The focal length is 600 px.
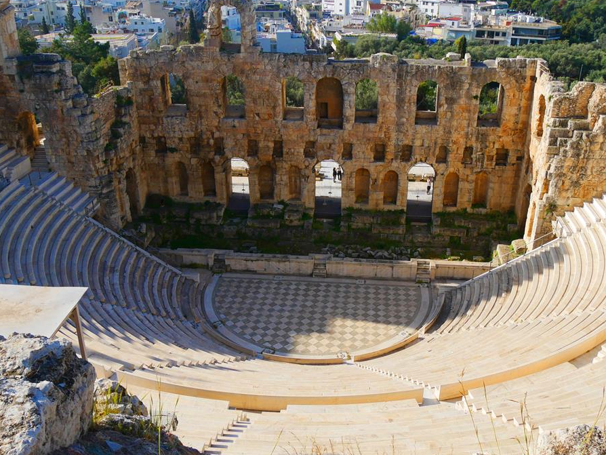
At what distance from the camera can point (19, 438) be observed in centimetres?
535

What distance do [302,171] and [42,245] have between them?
11.1 m

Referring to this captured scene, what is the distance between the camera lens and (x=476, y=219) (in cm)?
2509

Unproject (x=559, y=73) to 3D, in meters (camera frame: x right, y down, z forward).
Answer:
(23.14, -13.88, 53.62)

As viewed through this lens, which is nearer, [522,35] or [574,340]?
[574,340]

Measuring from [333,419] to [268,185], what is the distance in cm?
1621

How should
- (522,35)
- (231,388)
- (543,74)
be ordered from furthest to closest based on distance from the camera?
1. (522,35)
2. (543,74)
3. (231,388)

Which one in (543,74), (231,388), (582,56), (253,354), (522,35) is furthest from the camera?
(522,35)

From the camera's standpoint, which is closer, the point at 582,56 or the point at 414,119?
the point at 414,119

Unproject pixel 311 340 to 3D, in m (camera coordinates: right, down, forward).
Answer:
(0.28, 3.66, 19.47)

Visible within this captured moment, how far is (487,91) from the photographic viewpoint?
5008 cm

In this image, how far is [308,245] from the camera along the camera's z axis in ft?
82.1

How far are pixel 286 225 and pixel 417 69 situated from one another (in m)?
8.23

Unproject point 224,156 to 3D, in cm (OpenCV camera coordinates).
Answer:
(-334, -299, 2571)

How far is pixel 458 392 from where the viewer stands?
13.7 meters

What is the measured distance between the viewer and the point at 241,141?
25350 millimetres

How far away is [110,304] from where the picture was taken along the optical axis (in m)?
17.4

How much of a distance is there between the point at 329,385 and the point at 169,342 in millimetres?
4831

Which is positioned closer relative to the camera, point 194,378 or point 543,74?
point 194,378

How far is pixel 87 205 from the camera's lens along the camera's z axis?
69.9 feet

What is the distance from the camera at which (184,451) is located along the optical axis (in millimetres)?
7520

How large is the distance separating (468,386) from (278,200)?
14.2 meters

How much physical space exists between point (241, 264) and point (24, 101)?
9.48 m
